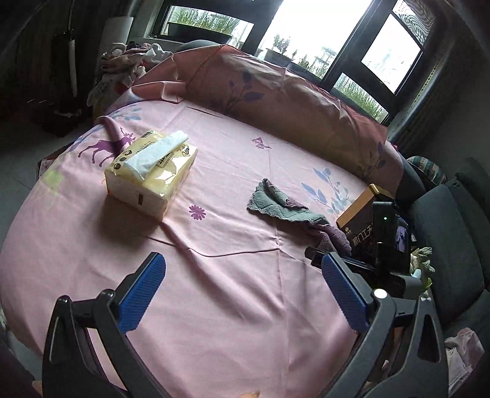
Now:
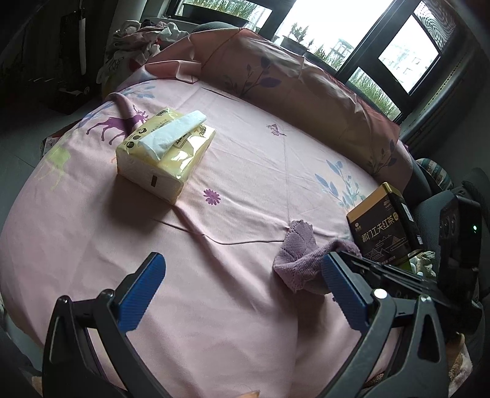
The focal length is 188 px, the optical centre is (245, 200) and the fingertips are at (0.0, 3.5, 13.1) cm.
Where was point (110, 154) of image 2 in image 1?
[100, 176]
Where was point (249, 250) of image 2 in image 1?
[234, 262]
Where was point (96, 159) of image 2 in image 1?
[87, 180]
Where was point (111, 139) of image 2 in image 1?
[101, 161]
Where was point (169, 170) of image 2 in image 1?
[153, 189]
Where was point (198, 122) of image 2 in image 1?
[180, 142]
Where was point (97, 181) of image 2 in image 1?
[88, 201]
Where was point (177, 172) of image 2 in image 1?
[161, 190]
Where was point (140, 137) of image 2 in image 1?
[126, 159]
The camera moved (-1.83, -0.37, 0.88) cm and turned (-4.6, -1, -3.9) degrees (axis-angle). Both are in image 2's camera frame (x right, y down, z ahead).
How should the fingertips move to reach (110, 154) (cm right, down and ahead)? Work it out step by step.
Same point in image 1: (100, 176)
Lens distortion: too large to triangulate
Estimated depth ≈ 20.4 cm
Right of the camera ≈ -18.5 cm
Down from the camera ≈ -6.3 cm
Offset = (right, down, depth) - fingertips = (-18.5, -6.3, 20.4) - (0.0, 3.5, 13.1) = (-18.5, -9.8, 7.3) cm
Would closing now pinch that exact spot? no
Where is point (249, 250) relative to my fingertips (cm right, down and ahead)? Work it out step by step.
Same point in image 1: (234, 262)
Lens distortion: small
Without the rotation = (234, 262) rotated by (4.6, 1, 3.9) degrees = (234, 245)
Parallax in x = 234 - 249 = -15 px
Pixels from centre = 234 - 245 = -11 px
Depth = (focal length · move right - pixels from centre · move ahead) / parallax = (188 · (-1.83) - (-11) · 0.88) / (-15) = (-344.04 - (-9.68)) / (-15) = -334.36 / (-15) = 22.3 cm
Right of the camera ≈ 0.4 cm
Down from the camera ≈ 6.1 cm
Offset = (right, down, depth) - fingertips = (0.4, 6.1, 22.3) - (0.0, 3.5, 13.1) = (0.4, 2.6, 9.2) cm
Would closing now pinch that exact spot? no
